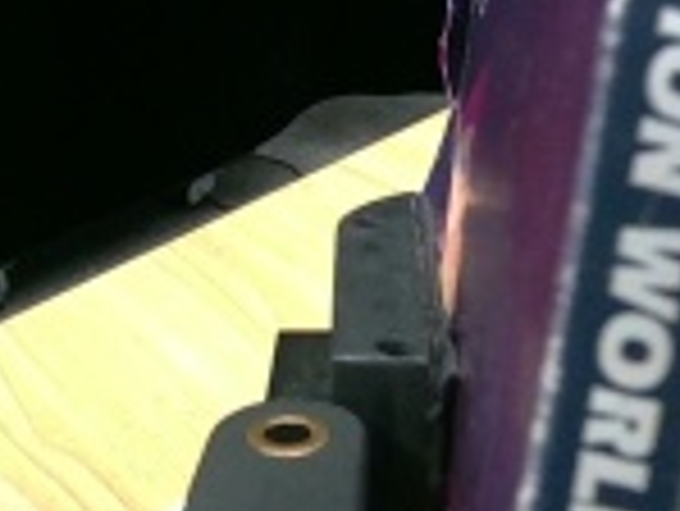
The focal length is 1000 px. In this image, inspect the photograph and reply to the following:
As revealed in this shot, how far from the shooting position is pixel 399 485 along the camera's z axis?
80mm

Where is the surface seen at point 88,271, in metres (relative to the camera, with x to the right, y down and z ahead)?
(-0.419, 0.026, 1.688)

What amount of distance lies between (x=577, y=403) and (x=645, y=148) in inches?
0.49

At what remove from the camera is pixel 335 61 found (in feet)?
5.785

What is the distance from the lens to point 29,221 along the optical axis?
149.5 cm

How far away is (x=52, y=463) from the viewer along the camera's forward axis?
1.214ft

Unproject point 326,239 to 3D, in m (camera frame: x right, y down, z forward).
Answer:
(-0.006, -0.008, 0.475)

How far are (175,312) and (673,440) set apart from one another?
40.5 centimetres

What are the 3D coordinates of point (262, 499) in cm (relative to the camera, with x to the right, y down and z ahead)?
(-0.5, 1.6, 6.6)

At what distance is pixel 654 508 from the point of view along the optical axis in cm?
4.7

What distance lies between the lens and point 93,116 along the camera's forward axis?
58.75 inches

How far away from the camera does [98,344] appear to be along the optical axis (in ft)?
1.415

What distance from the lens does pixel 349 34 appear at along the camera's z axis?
1745mm

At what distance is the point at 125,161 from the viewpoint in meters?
1.561
